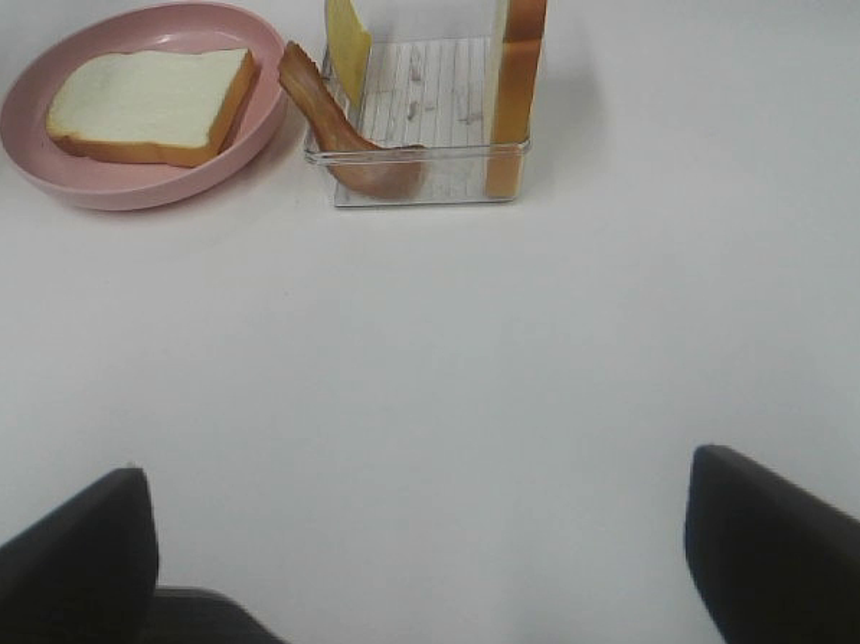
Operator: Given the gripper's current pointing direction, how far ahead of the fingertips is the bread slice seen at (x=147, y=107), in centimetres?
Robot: 41.1 cm
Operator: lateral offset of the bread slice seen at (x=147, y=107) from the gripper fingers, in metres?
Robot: left: 0.168 m
